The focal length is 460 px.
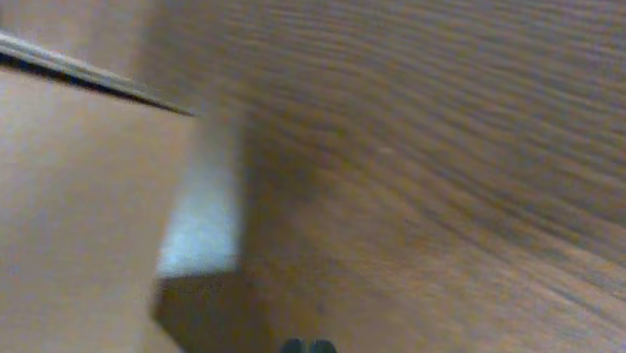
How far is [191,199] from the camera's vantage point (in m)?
0.256

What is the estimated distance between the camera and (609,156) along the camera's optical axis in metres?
0.122

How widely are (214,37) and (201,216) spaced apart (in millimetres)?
99

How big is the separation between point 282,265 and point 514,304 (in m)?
0.100

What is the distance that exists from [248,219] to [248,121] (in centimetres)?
4.8

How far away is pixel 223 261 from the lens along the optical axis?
23.3 centimetres

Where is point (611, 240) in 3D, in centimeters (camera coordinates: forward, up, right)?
(12.0, -1.7, 7.9)

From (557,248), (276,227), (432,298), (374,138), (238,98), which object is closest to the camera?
(557,248)

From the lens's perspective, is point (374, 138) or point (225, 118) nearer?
point (374, 138)

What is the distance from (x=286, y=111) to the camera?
0.691ft

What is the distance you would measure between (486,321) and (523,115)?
0.064m

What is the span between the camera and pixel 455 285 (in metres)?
0.148

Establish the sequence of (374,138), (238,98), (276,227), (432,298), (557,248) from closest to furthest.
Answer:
(557,248)
(432,298)
(374,138)
(276,227)
(238,98)

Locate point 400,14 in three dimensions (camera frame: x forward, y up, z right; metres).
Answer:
(0.173, 0.060, 0.032)

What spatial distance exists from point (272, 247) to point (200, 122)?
9.1 cm

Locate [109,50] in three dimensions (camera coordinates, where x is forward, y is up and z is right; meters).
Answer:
(0.351, 0.096, -0.155)

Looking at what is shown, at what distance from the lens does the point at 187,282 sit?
252 millimetres

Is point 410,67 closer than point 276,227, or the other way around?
point 410,67

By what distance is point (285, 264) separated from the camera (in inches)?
7.95

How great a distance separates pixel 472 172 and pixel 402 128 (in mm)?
31

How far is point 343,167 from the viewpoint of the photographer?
18.4cm

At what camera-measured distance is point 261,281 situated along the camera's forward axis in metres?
0.211

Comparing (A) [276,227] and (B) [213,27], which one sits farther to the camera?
(B) [213,27]
